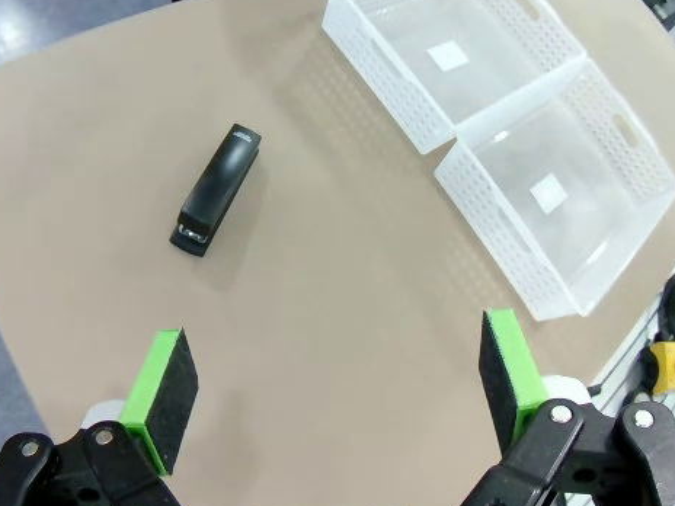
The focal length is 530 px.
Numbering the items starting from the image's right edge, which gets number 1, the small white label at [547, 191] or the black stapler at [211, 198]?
the small white label
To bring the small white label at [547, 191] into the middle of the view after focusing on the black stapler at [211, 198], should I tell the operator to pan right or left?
right
